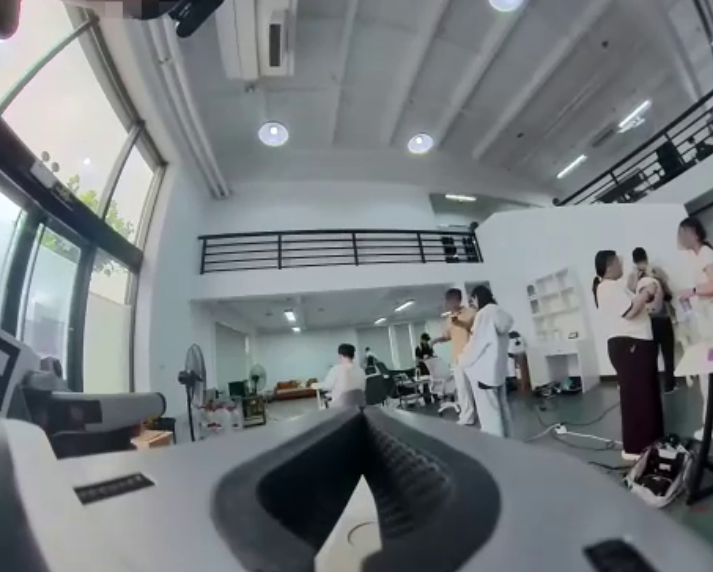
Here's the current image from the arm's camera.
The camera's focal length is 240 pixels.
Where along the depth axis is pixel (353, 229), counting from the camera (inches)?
207.4 inches
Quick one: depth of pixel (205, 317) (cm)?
470.5 centimeters
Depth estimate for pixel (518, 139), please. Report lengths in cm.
530.8 centimeters
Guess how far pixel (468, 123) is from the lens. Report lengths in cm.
518.5 centimeters
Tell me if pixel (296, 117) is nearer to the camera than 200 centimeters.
nope
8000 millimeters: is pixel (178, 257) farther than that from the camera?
nope
